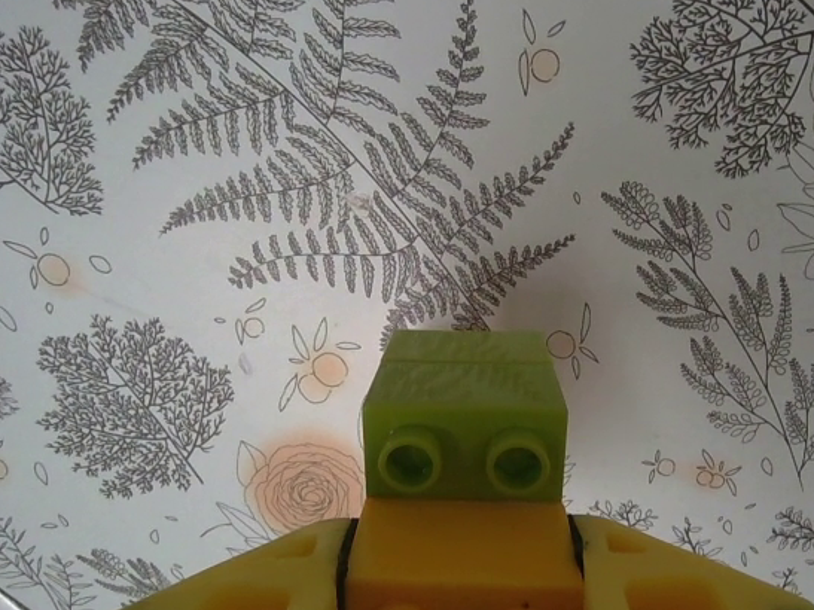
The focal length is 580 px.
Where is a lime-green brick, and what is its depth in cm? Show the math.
Location: (465, 418)
Endpoints: (362, 413), (567, 418)
Size in pixels = sqrt((567 - 362)**2 + (418 - 413)**2) = 205 px
True size ~ 3.2 cm
Distance = focal length * true size / size in pixels = 580 * 3.2 / 205 = 9.1 cm
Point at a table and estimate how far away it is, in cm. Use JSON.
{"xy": [195, 151], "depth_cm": 15.1}
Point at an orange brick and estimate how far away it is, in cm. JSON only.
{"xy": [459, 598], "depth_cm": 7.6}
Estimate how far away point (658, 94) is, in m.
0.144
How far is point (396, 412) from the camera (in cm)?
9.0
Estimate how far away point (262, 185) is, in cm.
15.3
